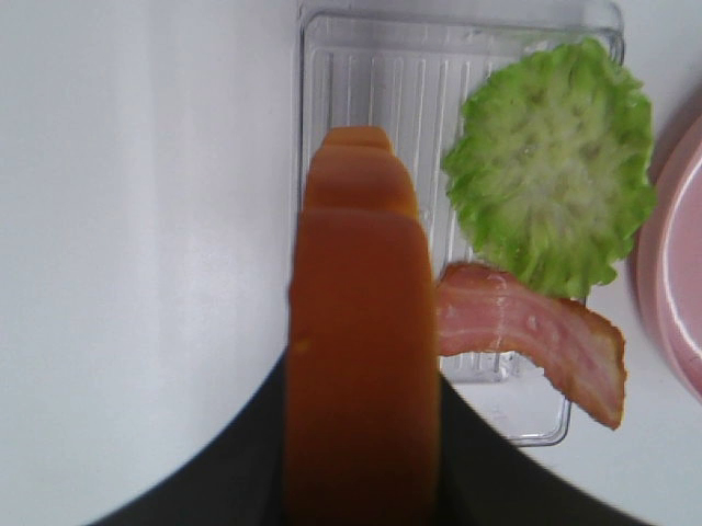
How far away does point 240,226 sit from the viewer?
0.875 ft

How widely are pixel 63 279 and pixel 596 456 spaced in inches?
12.23

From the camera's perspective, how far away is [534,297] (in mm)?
274

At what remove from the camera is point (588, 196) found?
23.5 cm

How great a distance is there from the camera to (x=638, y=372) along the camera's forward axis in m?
0.317

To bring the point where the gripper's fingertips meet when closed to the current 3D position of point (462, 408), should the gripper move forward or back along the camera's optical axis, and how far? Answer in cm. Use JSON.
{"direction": "back", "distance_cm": 3.2}

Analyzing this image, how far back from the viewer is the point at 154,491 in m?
0.067

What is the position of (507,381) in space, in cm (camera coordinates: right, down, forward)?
(8.9, 8.1, 30.6)

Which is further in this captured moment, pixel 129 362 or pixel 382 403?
pixel 129 362

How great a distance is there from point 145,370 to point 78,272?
2.33 inches

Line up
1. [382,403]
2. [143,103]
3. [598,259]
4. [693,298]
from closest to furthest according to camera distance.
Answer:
[382,403] → [598,259] → [143,103] → [693,298]

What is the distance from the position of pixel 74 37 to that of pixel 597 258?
0.243 meters

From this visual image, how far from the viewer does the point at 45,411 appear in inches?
10.75

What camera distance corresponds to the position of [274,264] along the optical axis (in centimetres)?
27.3

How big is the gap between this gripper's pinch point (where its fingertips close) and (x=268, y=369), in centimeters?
17.4

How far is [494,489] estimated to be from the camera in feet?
0.216

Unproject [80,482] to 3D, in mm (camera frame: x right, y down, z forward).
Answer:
(-139, 127, 284)

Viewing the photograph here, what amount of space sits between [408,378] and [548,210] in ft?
0.703

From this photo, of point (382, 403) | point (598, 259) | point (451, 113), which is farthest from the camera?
point (451, 113)

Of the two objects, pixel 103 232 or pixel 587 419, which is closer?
pixel 103 232

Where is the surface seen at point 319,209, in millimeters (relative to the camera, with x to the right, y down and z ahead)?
(-4, -4, 78)

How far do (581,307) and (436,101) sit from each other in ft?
0.385

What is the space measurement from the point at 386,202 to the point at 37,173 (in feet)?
0.733

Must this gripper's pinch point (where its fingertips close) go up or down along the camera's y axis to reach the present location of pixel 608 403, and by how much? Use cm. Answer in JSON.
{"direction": "down", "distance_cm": 3.4}

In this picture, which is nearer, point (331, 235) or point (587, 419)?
point (331, 235)

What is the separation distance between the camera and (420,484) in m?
0.066

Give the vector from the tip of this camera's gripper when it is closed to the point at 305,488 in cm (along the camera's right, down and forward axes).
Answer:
(-0.5, -0.2, -5.6)
